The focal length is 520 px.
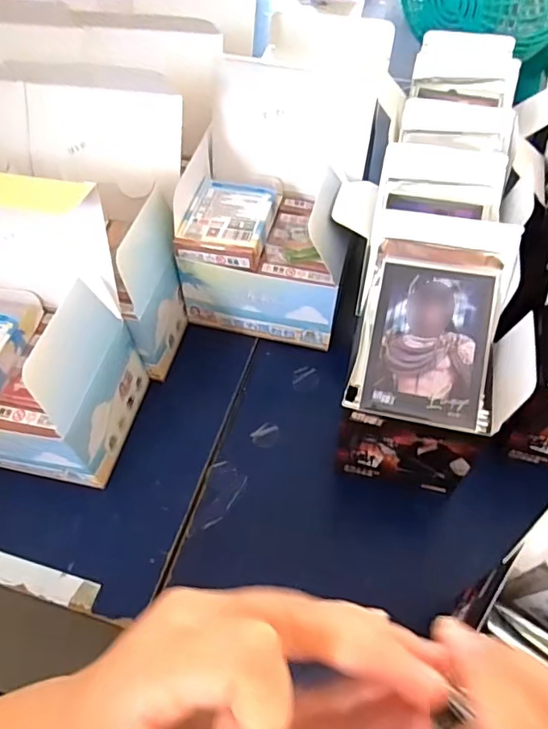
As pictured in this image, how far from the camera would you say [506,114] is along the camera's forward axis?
432 mm

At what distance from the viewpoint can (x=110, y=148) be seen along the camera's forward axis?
0.429 m

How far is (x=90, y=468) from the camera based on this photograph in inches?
14.78

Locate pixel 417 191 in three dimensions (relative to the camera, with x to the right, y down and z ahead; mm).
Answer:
(110, -133, 398)

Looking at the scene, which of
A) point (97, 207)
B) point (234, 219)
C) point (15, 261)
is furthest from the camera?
point (234, 219)

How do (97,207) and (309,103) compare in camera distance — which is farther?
(309,103)

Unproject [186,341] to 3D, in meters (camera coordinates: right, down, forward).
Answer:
(-0.082, -0.022, 0.486)

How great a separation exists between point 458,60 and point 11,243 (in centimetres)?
42.0

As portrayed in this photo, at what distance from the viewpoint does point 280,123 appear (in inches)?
17.23

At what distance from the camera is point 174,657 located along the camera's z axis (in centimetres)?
14.4

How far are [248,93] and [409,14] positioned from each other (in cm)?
33.2

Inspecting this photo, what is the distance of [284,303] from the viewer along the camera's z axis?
17.21 inches

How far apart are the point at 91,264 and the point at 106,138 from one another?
0.438 feet

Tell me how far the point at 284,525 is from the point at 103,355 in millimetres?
186

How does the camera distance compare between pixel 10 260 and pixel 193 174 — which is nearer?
pixel 10 260

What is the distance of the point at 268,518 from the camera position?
1.312ft

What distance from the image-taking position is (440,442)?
0.332 meters

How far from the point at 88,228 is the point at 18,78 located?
18.0cm

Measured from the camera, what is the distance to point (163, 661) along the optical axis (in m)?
0.145

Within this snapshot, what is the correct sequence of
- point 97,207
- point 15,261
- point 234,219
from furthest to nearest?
1. point 234,219
2. point 15,261
3. point 97,207

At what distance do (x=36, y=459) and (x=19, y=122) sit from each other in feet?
0.939

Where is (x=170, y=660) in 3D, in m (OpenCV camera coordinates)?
(-0.029, 0.082, 0.145)
